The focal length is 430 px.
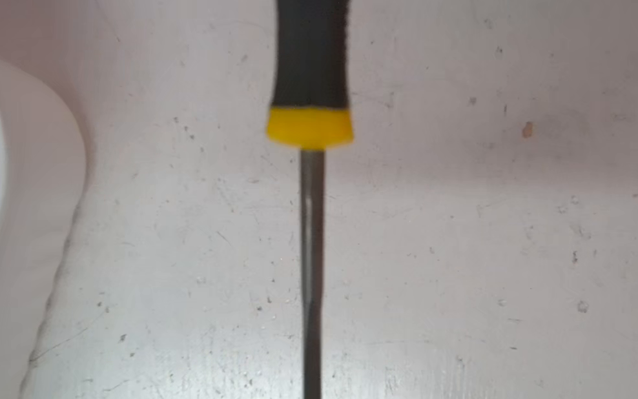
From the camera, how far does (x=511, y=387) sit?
0.199m

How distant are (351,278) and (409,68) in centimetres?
9.5

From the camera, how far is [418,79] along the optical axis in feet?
0.651

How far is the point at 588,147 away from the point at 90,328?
257mm

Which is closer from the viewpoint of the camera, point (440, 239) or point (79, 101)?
point (440, 239)

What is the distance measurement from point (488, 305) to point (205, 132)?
6.10 inches

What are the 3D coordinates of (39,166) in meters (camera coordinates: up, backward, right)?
(0.012, -0.181, -0.116)

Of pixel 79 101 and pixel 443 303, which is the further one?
pixel 79 101

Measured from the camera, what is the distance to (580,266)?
19.2 centimetres

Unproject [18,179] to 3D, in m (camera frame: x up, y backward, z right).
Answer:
(0.007, -0.168, -0.116)

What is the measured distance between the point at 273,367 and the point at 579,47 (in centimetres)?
19.6

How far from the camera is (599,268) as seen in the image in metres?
0.191

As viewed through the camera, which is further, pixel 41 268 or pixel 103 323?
pixel 103 323

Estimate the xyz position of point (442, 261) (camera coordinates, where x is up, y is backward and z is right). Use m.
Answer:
(-0.027, -0.201, 0.057)

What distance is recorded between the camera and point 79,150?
21.2 centimetres

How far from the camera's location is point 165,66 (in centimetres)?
21.6

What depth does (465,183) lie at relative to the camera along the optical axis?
19.8 centimetres

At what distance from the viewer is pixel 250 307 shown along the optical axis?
215mm

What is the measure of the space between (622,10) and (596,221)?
3.30 inches

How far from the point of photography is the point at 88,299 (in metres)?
0.228

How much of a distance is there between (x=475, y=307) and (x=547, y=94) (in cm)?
9.4
